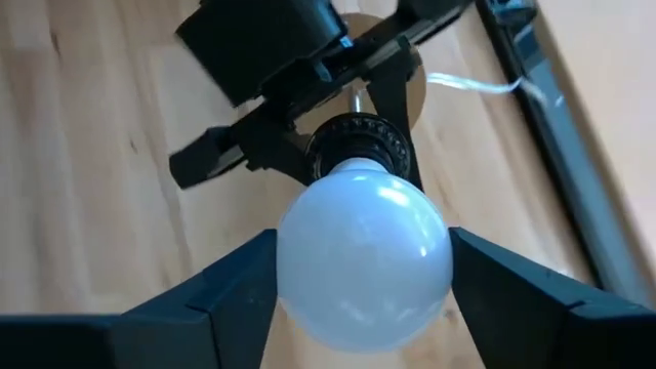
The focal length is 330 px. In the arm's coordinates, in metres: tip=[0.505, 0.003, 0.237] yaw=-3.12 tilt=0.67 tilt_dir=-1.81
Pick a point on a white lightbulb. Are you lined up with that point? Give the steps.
White lightbulb: pixel (365, 256)
Going straight down, the gripper lands at: (366, 242)
Offset right in the image: about -0.005 m
Offset up in the image: about -0.006 m
Image right, in the arm's axes = (cos(yaw), sin(yaw)) = (cos(-3.12), sin(-3.12)) = (-1.000, -0.022)
Image up, in the arm's axes = (-sin(yaw), cos(yaw)) = (0.022, -1.000)
Move = offset right * image right + offset up * image up = -0.005 * (-1.000, -0.022) + (-0.006) * (0.022, -1.000) = (0.005, 0.006) m
Goal = tip + move = (0.505, 0.003) + (0.005, 0.006) = (0.510, 0.009) m
Distance to move = sqrt(0.005^2 + 0.006^2) = 0.008 m
Lined up (within 0.02 m)? 0.008 < 0.02, so yes
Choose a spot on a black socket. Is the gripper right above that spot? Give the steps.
Black socket: pixel (326, 144)
Going straight down, the gripper lands at: (366, 242)
Offset right in the image: about -0.005 m
Offset up in the image: about 0.055 m
Image right, in the arm's axes = (cos(yaw), sin(yaw)) = (cos(-3.12), sin(-3.12)) = (-1.000, -0.022)
Image up, in the arm's axes = (-sin(yaw), cos(yaw)) = (0.022, -1.000)
Move = offset right * image right + offset up * image up = -0.005 * (-1.000, -0.022) + 0.055 * (0.022, -1.000) = (0.006, -0.055) m
Goal = tip + move = (0.505, 0.003) + (0.006, -0.055) = (0.511, -0.052) m
Distance to move = sqrt(0.006^2 + (-0.055)^2) = 0.055 m
Lined up (within 0.02 m)? 0.055 >= 0.02, so no
